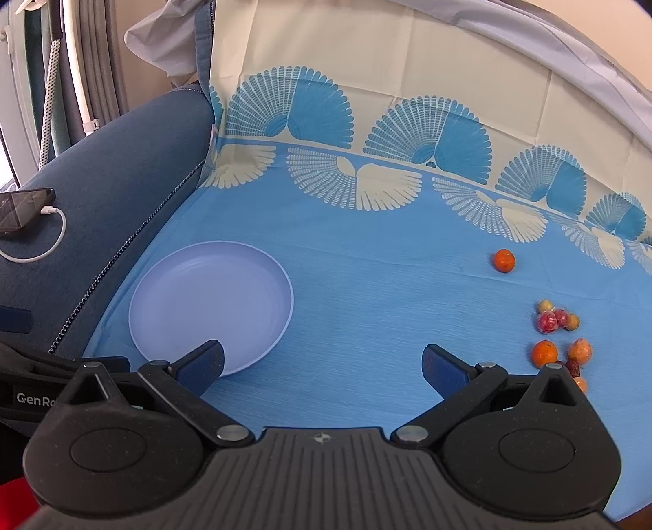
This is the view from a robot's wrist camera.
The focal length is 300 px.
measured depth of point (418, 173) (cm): 58.0
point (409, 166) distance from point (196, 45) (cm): 53.4
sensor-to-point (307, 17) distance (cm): 43.0
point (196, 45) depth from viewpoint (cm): 47.6
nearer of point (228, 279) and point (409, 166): point (228, 279)
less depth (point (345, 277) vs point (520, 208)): point (345, 277)
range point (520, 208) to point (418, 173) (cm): 24.4
